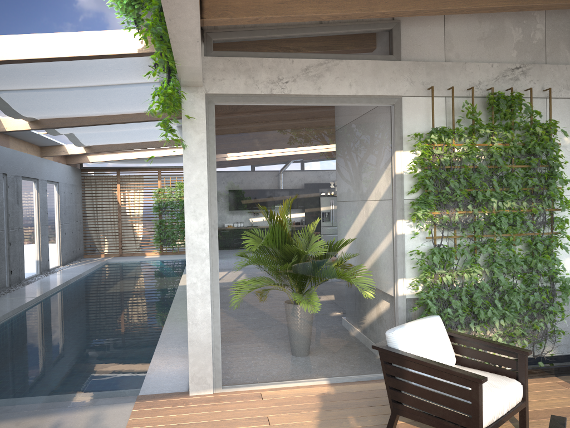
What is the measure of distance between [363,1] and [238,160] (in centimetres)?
169

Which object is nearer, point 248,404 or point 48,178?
point 248,404

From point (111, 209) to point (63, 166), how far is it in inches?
116

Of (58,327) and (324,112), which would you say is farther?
(58,327)

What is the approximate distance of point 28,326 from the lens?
744 centimetres

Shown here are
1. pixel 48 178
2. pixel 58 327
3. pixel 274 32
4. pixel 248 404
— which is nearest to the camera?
pixel 248 404

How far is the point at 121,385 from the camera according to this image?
489 cm

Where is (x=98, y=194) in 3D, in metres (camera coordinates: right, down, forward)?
(-6.63, -0.70, 17.59)

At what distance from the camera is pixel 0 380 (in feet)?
16.7

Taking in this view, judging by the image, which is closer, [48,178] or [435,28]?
[435,28]

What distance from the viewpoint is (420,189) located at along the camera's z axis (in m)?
4.69

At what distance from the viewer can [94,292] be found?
34.1 ft

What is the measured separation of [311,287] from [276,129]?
1.49 m

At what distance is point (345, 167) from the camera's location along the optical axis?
459 cm

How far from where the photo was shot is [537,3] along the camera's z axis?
14.0ft

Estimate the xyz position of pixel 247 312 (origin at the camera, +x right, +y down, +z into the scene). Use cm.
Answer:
(-34, 89, 447)

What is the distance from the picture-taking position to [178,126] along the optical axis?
39.9ft

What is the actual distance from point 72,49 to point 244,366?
12.6ft

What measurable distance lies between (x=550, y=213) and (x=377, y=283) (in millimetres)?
1809

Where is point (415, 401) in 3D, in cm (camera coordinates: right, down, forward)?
(87, 125, 329)

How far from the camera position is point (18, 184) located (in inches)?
446

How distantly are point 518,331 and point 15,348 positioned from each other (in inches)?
232

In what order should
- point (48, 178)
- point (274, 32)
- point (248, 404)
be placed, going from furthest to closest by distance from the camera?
point (48, 178)
point (274, 32)
point (248, 404)
